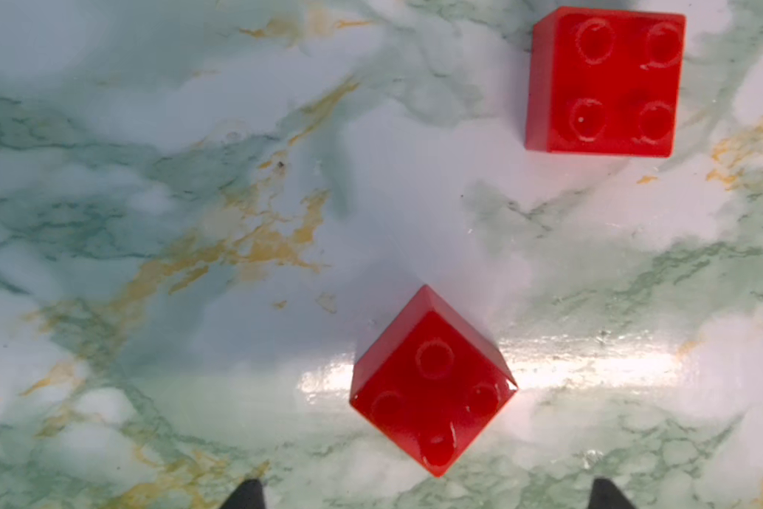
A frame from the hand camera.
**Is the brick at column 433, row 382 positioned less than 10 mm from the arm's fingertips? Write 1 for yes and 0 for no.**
0

